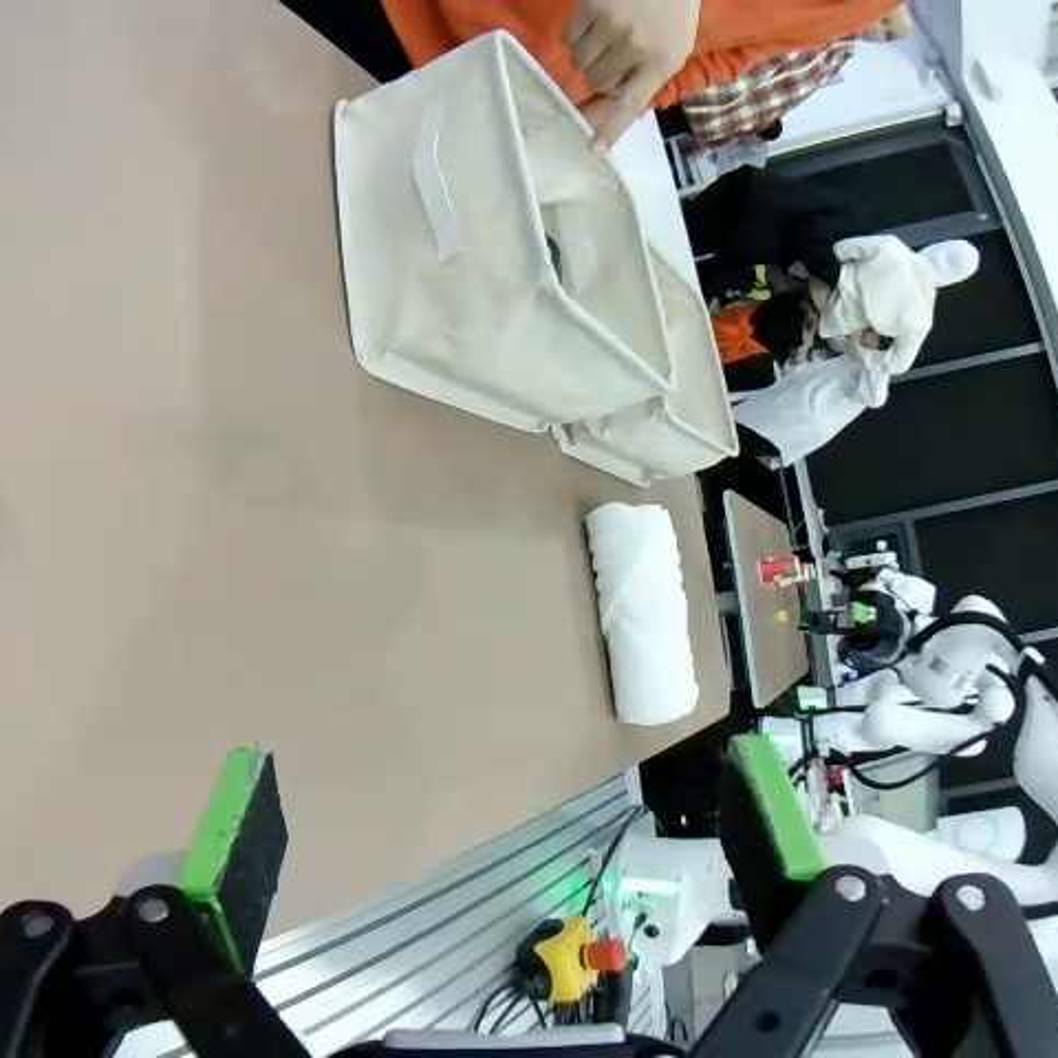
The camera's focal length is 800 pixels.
The real-world width of the white towel is close to 3.4 in.
The length of the white towel is about 8.2 in.
From the camera's viewpoint, the farther of the baskets and the white towel is the white towel.
